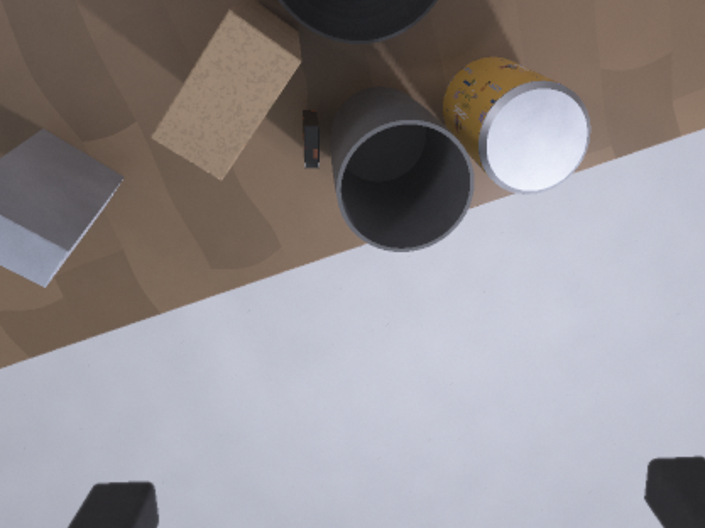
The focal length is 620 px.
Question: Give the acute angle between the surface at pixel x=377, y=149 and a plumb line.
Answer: about 90°

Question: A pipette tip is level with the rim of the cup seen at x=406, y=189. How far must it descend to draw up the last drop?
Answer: about 119 millimetres

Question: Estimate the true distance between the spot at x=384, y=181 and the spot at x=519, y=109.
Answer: about 146 millimetres

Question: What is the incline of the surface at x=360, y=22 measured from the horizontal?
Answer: about 64°

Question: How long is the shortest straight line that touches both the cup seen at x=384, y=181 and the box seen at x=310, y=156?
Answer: about 8 millimetres

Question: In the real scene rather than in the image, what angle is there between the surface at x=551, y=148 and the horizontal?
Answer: about 0°

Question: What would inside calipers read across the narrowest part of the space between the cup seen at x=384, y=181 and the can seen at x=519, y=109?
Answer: about 10 millimetres

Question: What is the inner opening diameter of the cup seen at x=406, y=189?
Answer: about 80 millimetres

